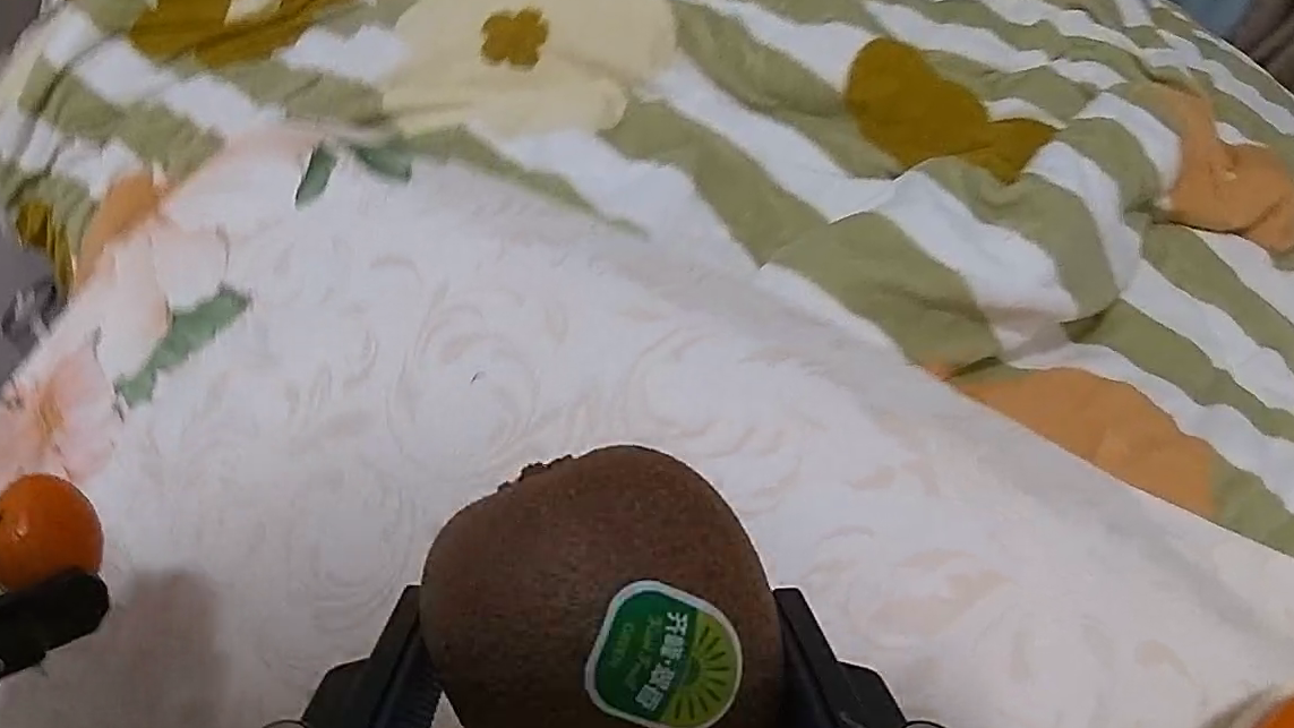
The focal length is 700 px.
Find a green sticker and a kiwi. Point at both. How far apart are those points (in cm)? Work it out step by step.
Green sticker: pixel (662, 657), depth ≈ 8.4 cm
Kiwi: pixel (603, 683), depth ≈ 8.4 cm
Offset across the image ≈ 0.8 cm
Depth offset = 8.4 − 8.4 = 0.0 cm
Straight-line distance = √(offset across the image² + depth offset²) = √(0.8² + 0.0²) = 0.8 cm
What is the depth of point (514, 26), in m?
0.553
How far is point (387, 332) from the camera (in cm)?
23.1
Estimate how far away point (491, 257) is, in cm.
24.1
